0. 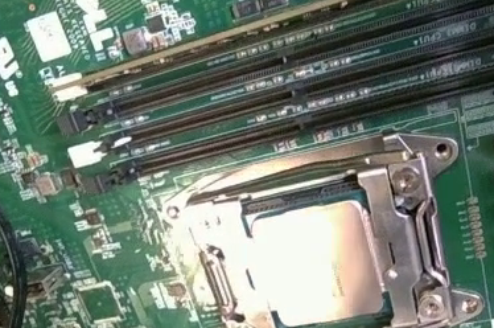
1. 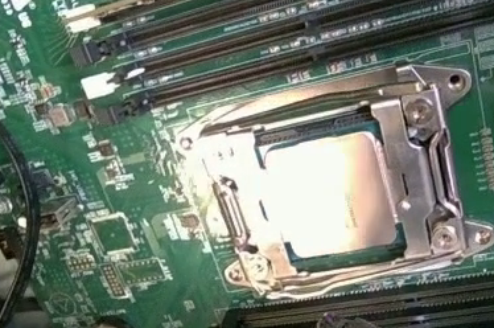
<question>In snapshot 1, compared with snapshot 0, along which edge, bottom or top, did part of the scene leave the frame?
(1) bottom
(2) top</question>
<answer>2</answer>
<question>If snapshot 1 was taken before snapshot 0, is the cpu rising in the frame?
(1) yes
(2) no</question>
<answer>2</answer>
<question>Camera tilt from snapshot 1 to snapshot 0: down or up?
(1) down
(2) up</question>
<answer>2</answer>
